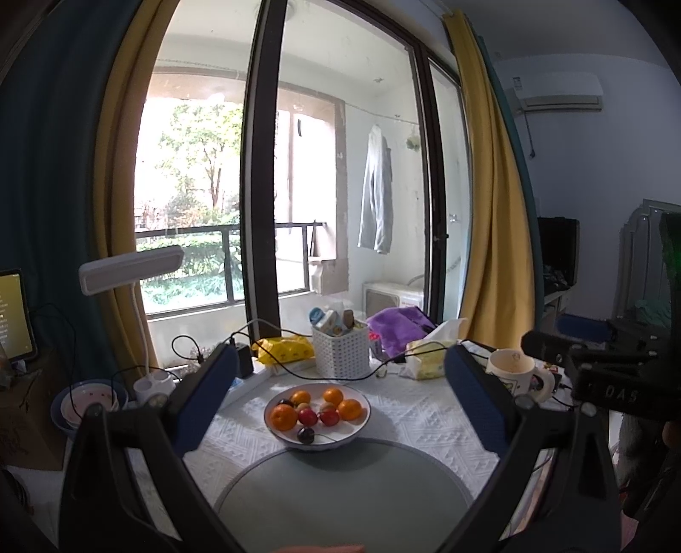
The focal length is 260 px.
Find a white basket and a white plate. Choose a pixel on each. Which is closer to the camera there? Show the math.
White basket: at (341, 356), depth ≈ 50.5 cm
White plate: at (327, 436), depth ≈ 35.1 cm
Compare the depths: 35.1 < 50.5
Closer: white plate
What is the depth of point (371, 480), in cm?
26.5
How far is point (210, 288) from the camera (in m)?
0.615
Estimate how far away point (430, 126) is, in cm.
104.3
